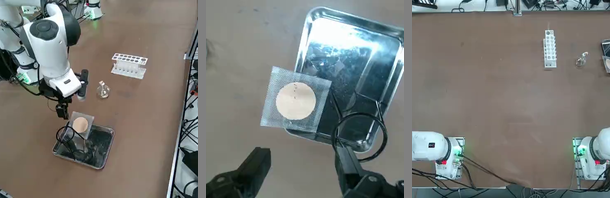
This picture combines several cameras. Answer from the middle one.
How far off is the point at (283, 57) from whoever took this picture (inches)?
I'd estimate 13.3 in.
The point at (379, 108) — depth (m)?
It's 0.332 m away.
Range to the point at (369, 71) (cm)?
It's 32.0 cm away.
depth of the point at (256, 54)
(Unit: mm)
344 mm or so.
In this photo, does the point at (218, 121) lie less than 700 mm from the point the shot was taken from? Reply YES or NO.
YES
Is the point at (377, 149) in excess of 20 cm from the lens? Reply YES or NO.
YES
